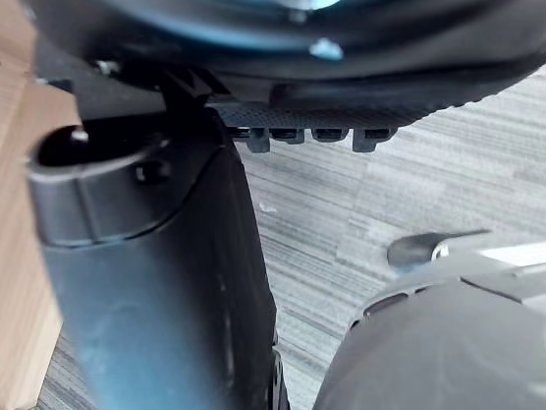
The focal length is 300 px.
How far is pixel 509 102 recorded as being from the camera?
0.520m

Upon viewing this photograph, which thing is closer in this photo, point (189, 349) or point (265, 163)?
point (189, 349)

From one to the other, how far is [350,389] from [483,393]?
0.027 m

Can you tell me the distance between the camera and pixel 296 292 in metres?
0.634

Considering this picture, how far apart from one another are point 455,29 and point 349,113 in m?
0.031

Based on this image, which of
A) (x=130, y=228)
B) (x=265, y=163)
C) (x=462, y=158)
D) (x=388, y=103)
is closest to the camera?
(x=130, y=228)

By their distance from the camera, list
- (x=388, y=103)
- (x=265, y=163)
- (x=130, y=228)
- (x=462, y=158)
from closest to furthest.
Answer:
1. (x=130, y=228)
2. (x=388, y=103)
3. (x=462, y=158)
4. (x=265, y=163)

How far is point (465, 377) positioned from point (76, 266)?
0.256 ft

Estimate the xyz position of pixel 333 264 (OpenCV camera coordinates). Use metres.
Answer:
(0.124, 0.123, 0.609)

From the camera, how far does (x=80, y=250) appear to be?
0.044 metres

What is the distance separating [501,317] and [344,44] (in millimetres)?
83

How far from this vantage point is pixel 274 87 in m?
0.058

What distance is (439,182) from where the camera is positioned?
0.550 meters

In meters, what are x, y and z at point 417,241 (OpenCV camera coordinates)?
(0.271, 0.068, 0.551)

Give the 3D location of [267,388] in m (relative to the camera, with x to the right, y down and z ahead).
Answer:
(-0.001, 0.040, 0.065)

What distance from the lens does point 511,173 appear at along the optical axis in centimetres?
51.1

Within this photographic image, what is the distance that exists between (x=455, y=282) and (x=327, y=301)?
1.738 feet

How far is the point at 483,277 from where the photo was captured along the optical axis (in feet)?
0.374

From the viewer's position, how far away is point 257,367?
2.45 inches

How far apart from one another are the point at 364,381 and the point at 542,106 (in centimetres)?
66.1

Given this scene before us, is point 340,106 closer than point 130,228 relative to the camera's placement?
No

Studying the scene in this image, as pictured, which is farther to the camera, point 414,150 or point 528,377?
point 414,150

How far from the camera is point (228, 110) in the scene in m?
0.069
